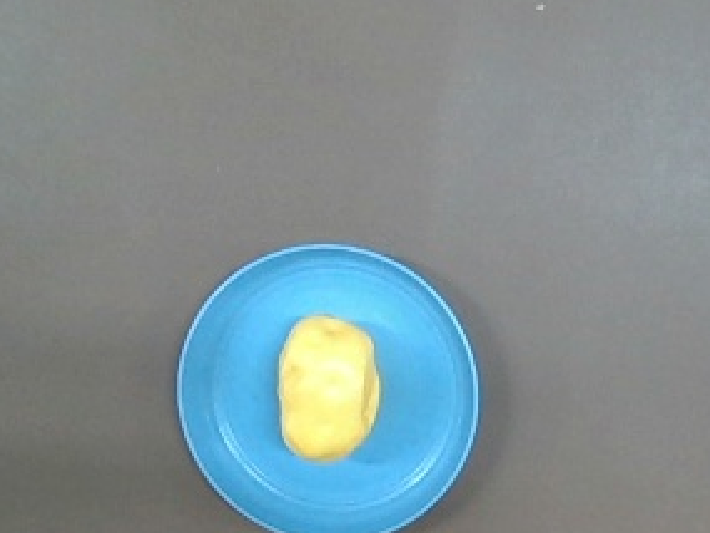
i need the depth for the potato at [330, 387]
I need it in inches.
23.5 in
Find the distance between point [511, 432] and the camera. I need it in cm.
63.4 cm
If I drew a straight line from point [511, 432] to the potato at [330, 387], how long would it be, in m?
0.130 m
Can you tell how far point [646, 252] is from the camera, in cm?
61.6 cm
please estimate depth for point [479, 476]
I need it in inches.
25.1 in
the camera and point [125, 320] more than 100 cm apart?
no
